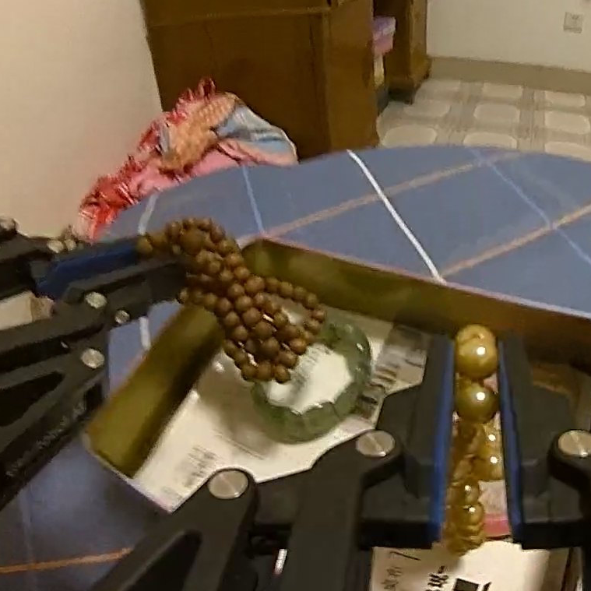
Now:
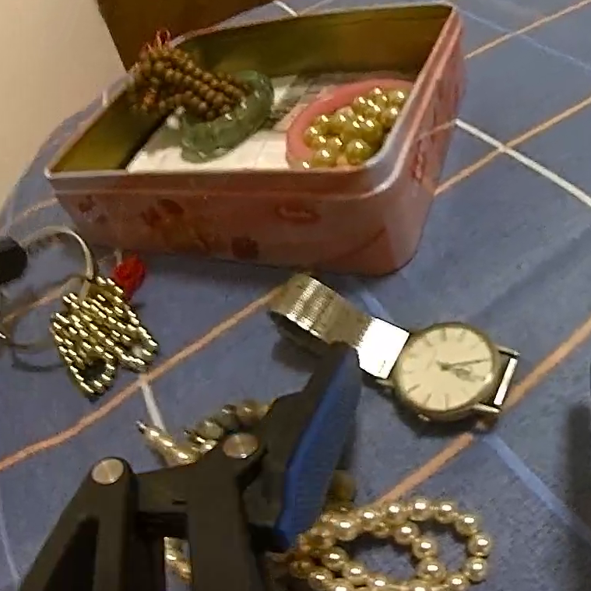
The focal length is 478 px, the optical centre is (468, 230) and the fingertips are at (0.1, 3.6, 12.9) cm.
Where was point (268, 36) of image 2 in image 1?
[366, 264]
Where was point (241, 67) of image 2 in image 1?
[318, 281]
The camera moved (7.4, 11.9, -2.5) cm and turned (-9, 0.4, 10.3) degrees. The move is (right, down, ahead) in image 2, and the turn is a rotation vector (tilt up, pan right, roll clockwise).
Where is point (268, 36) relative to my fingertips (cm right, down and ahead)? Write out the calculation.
Match in image 1: (366, 264)
Lens distortion: too large to triangulate
Depth ≈ 26.6 cm
Right of the camera ≈ -12.7 cm
Down from the camera ≈ -12.3 cm
Offset = (right, down, depth) − fingertips = (-12.7, -12.3, 26.6) − (0.1, 3.6, 12.9) = (-12.8, -15.9, 13.7) cm
Between the fingers? no
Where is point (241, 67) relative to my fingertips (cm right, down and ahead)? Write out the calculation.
Match in image 1: (318, 281)
Lens distortion: too large to triangulate
Depth ≈ 28.7 cm
Right of the camera ≈ -15.5 cm
Down from the camera ≈ -11.2 cm
Offset = (right, down, depth) − fingertips = (-15.5, -11.2, 28.7) − (0.1, 3.6, 12.9) = (-15.6, -14.8, 15.8) cm
Between the fingers? no
